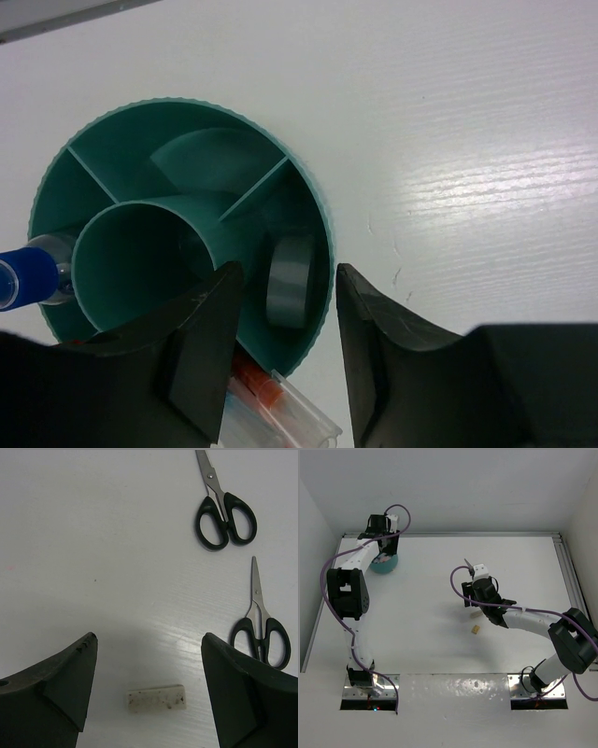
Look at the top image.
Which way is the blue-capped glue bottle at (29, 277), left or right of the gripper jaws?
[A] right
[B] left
[B] left
